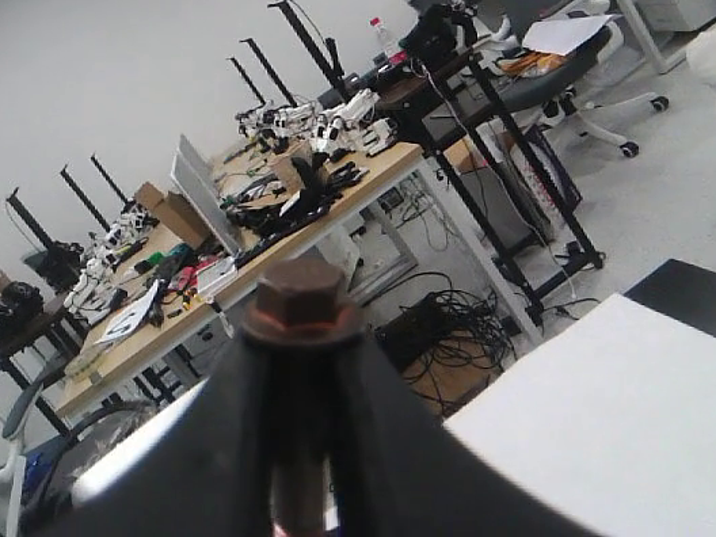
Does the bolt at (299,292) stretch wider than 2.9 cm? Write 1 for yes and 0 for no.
0
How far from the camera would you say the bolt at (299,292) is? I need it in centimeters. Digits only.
10.4
